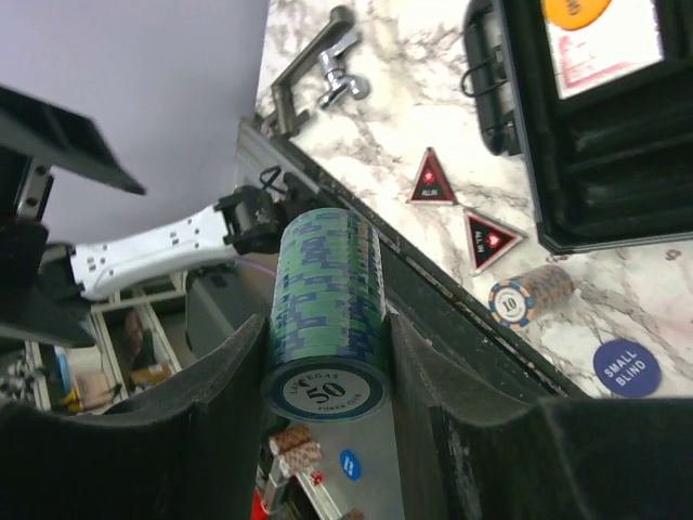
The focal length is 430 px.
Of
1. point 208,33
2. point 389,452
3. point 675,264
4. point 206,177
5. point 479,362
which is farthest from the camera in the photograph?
point 206,177

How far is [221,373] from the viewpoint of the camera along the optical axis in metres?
0.088

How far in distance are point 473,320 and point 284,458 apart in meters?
0.492

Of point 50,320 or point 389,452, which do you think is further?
point 389,452

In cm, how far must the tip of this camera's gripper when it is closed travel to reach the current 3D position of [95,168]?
14.0

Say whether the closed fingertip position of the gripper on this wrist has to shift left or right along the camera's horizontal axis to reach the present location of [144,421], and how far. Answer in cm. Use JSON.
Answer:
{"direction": "left", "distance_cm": 1.9}

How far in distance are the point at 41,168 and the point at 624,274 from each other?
1.347 ft

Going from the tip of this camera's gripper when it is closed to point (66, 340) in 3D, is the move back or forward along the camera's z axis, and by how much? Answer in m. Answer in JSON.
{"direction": "forward", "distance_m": 0.063}

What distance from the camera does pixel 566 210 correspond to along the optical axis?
12.63 inches

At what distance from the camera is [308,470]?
2.600ft

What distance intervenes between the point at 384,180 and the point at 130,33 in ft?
1.484

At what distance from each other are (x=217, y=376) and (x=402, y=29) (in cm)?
47.7

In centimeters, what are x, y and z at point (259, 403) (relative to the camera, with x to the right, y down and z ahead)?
(-2.2, 3.3, 10.1)

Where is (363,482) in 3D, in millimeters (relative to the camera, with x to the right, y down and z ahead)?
(22, 356, 684)

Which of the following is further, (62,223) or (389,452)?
(62,223)

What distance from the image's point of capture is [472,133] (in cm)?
41.6

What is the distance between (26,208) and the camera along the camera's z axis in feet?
0.805

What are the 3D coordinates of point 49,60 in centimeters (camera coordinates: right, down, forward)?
(-42.3, -28.5, 59.0)

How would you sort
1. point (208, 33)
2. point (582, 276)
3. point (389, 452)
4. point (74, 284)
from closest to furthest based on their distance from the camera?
1. point (582, 276)
2. point (74, 284)
3. point (389, 452)
4. point (208, 33)

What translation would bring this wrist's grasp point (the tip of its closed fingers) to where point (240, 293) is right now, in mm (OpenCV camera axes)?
(-208, 39, 684)

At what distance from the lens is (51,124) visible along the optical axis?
0.693 ft

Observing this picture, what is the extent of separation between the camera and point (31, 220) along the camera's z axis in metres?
0.249

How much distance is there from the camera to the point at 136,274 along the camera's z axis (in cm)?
53.8

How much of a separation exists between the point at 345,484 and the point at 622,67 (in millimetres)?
710

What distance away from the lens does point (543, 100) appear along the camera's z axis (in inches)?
12.55

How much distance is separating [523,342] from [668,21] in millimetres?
278

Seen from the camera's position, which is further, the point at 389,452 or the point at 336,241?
the point at 389,452
